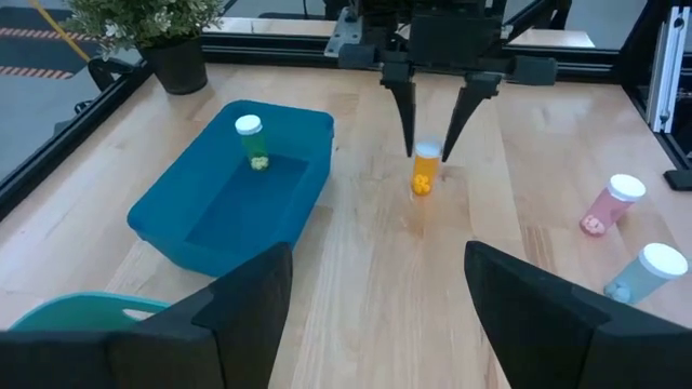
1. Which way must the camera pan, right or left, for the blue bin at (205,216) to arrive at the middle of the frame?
left
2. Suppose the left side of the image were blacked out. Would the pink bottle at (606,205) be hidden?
no
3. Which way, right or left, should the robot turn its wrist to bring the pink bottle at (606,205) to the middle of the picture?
right
